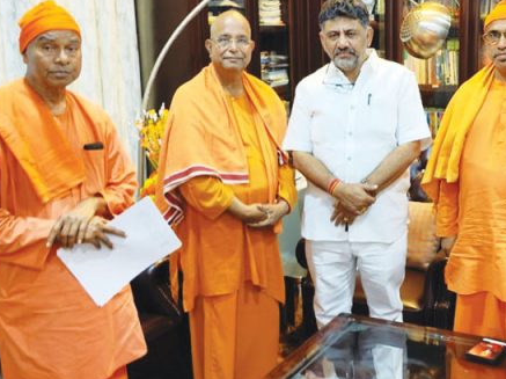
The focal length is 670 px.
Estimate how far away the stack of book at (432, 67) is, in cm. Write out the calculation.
Opposite edges: (403, 62), (458, 62)
Physical size ≈ 32.3 cm
Size in pixels = 458 - 403 = 55 px
Distance from the camera = focal length · physical size / size in pixels = 670 · 32.3 / 55 = 393.5 cm
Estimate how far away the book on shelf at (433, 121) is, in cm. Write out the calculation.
Opposite edges: (435, 107), (433, 138)
Physical size ≈ 17.8 cm
Size in pixels = √((435 - 433)² + (138 - 107)²) = 31 px
Distance from the camera = focal length · physical size / size in pixels = 670 · 17.8 / 31 = 384.7 cm
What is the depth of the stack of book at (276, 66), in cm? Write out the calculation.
Opposite edges: (273, 50), (273, 87)
Physical size ≈ 21.3 cm
Size in pixels = 87 - 50 = 37 px
Distance from the camera = focal length · physical size / size in pixels = 670 · 21.3 / 37 = 385.7 cm
